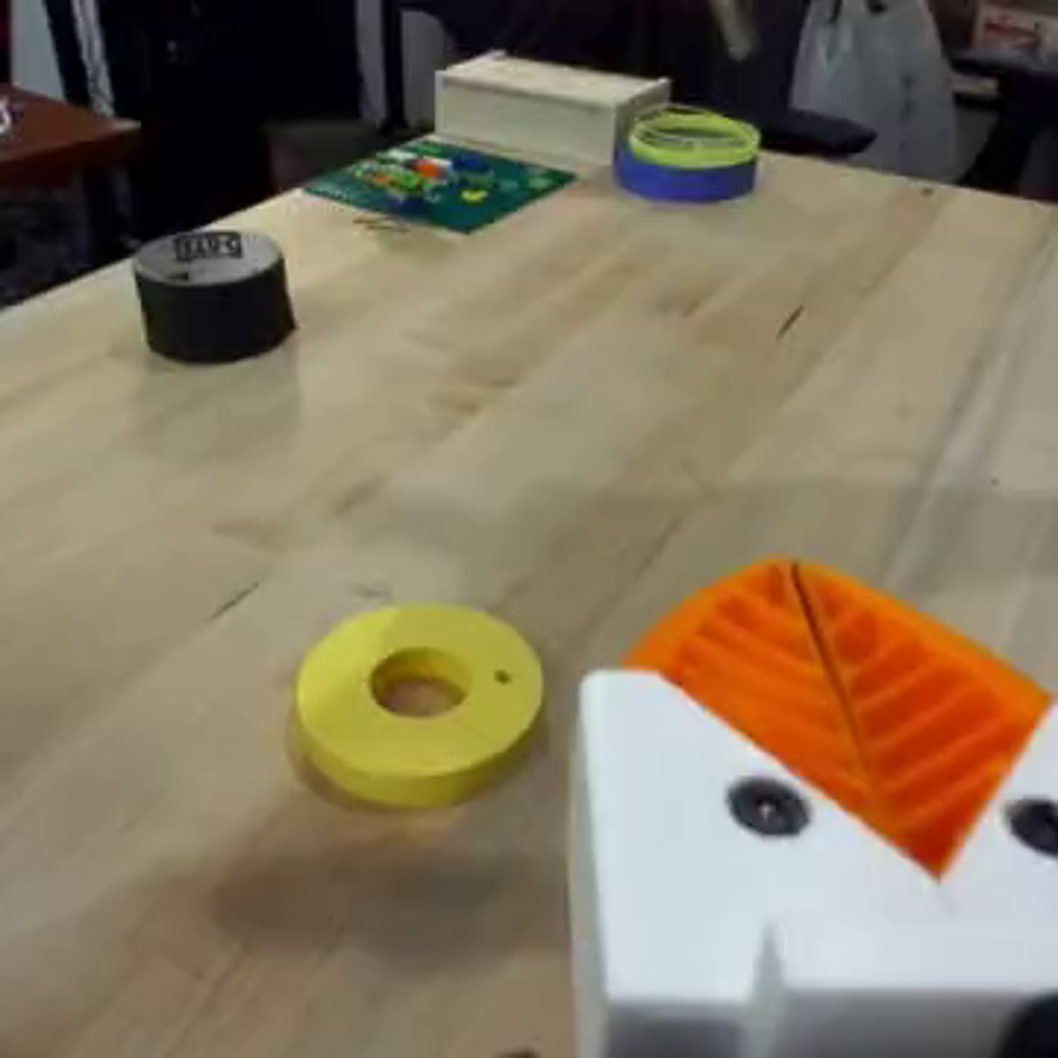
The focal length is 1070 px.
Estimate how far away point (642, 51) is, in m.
1.68
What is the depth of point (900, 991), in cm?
8.5
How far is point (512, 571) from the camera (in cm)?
46.6
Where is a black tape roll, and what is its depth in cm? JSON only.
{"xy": [210, 274], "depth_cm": 61.2}
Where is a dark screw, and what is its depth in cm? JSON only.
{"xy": [765, 806], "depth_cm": 11.8}
